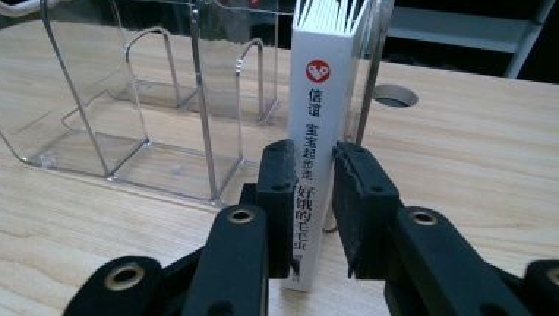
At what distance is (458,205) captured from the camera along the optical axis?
21.2 centimetres

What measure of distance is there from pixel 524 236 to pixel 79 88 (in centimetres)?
28.1

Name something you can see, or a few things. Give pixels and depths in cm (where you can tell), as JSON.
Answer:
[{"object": "thin white book", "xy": [313, 151], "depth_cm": 10.5}, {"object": "clear plastic rack", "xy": [125, 98]}]

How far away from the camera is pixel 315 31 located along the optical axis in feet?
0.271

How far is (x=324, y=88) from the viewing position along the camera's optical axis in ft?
0.299

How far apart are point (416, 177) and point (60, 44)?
0.775ft

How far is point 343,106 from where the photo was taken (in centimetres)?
9.4

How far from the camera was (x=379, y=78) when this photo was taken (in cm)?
35.6

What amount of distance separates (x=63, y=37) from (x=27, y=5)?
90mm

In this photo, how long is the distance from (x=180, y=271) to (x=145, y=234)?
144mm

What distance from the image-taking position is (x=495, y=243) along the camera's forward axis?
0.189 meters

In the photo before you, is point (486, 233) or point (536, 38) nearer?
point (486, 233)

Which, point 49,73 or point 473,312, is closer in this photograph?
point 473,312

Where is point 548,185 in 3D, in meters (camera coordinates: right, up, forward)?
(0.198, -0.020, 0.228)

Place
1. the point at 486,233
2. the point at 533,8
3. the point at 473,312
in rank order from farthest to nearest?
the point at 533,8
the point at 486,233
the point at 473,312

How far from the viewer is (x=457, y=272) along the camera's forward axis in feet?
0.177

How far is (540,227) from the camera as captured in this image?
19.8cm

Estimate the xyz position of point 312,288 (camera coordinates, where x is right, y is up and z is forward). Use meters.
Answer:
(0.017, -0.069, 0.167)
